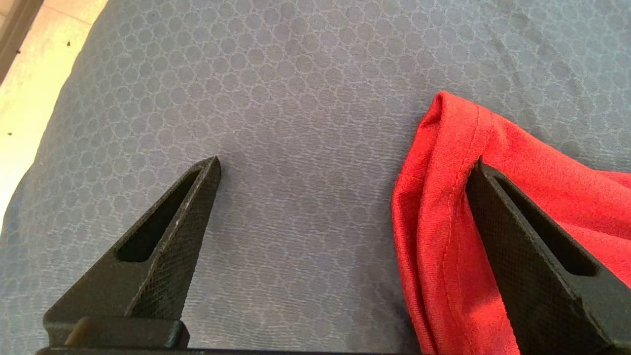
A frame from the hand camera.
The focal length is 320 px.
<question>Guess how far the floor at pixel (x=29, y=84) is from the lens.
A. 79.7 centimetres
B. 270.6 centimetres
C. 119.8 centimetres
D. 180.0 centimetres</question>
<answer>A</answer>
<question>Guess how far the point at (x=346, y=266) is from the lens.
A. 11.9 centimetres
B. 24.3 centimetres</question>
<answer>A</answer>
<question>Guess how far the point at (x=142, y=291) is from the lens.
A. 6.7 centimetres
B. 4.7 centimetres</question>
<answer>A</answer>
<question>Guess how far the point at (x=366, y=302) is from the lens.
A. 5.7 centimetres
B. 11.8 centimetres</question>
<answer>B</answer>
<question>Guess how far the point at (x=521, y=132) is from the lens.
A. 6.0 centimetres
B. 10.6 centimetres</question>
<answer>B</answer>
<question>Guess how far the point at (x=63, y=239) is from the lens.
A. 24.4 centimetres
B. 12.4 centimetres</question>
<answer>B</answer>
